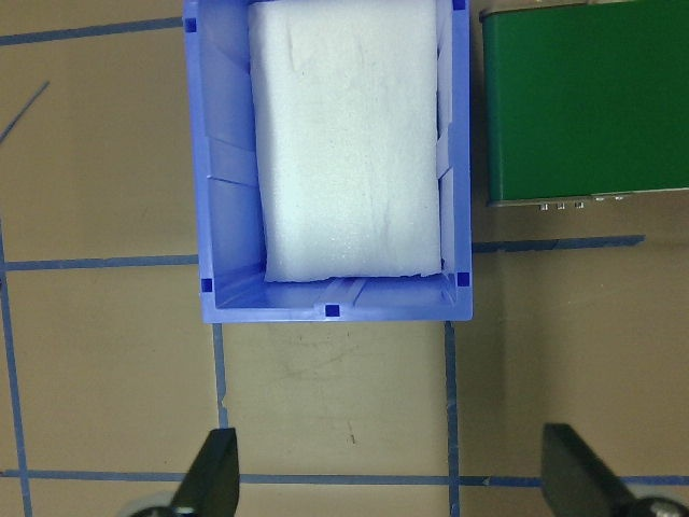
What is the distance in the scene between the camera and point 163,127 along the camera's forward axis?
0.51m

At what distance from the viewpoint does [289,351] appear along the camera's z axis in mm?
516

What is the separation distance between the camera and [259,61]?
0.46m

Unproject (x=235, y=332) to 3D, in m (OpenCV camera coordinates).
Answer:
(-0.117, 0.075, 0.521)

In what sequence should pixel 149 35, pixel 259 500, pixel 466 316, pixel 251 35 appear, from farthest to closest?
pixel 259 500 → pixel 149 35 → pixel 251 35 → pixel 466 316

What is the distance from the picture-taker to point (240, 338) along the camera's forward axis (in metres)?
0.52

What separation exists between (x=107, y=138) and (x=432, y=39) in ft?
1.11

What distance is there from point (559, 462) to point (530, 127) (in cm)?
32.7

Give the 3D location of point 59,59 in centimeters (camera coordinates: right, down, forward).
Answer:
(-29.8, -20.8, 51.4)

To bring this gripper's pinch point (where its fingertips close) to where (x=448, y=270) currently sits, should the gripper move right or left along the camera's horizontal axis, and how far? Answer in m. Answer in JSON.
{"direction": "right", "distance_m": 0.068}

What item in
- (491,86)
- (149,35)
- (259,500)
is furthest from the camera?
(259,500)

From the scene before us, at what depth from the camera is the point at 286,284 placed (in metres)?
0.47

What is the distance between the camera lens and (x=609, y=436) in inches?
19.29

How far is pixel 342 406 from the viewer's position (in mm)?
516

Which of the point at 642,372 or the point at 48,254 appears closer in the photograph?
the point at 642,372

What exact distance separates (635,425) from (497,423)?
13.2cm

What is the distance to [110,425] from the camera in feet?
1.79

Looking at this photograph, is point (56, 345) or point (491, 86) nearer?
point (491, 86)

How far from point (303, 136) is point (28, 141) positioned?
0.30m

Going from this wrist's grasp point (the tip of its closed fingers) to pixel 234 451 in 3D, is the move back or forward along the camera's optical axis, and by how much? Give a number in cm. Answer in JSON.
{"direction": "back", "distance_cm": 1.8}

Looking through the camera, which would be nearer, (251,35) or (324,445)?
(251,35)

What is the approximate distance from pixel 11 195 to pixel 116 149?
132 mm

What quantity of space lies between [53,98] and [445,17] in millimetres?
405

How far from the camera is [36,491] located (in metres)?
0.56

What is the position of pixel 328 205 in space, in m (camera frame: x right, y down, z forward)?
(-0.017, -0.051, 0.463)

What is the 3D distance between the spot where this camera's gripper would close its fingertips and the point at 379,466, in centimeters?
39.1

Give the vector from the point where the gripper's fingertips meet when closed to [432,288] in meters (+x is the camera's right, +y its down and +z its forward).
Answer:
(0.060, -0.034, 0.265)
